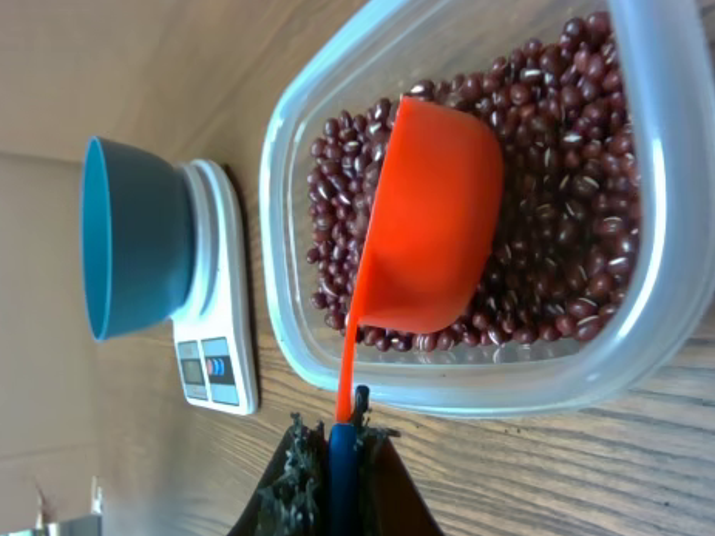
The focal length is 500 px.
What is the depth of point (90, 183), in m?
0.46
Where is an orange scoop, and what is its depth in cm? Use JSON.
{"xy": [437, 196], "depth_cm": 12.0}
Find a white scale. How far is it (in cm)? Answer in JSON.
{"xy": [210, 320], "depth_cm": 41.6}
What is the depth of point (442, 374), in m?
0.14
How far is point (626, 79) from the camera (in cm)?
8.8
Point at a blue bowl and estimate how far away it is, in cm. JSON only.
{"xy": [135, 192], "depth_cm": 35.8}
